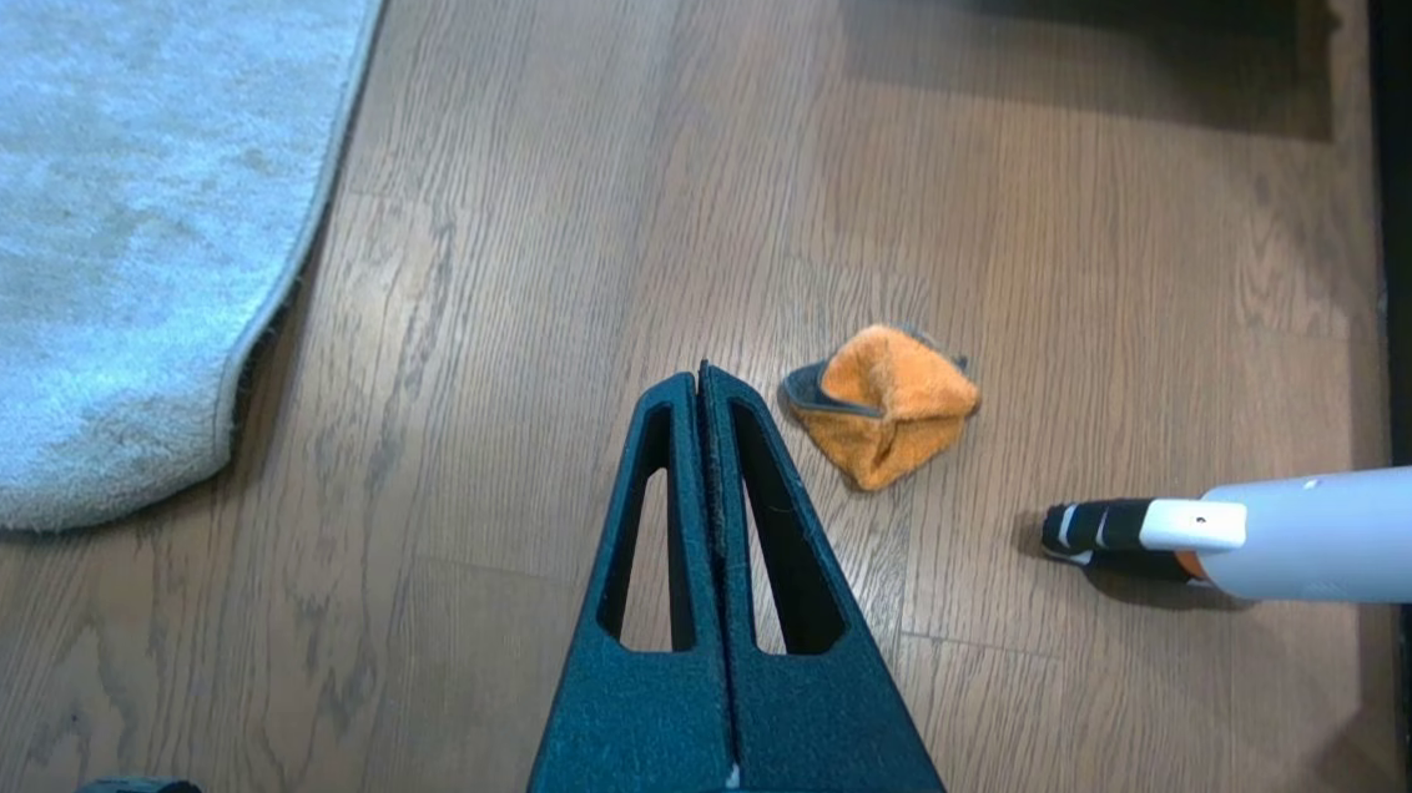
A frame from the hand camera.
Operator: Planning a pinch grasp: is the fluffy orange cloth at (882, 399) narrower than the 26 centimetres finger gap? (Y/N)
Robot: Y.
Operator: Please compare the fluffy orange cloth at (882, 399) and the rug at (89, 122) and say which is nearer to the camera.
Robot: fluffy orange cloth
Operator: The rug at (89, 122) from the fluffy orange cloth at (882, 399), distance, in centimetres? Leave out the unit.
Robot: 72.4
